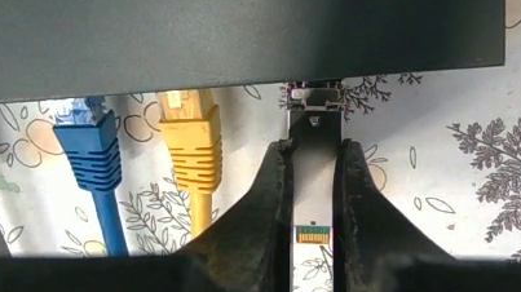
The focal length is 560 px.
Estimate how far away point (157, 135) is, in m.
0.16
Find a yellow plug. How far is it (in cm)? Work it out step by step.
Pixel: (189, 109)
Edge pixels: (174, 164), (221, 160)
Size in the image = √((221 − 174)² + (164 − 160)²) = 47 px
Actual size ≈ 1.2 cm
Depth = focal length × actual size ÷ size in the image = 560 × 1.2 ÷ 47 = 14.3 cm
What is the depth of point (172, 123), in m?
0.13
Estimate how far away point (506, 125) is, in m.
0.15
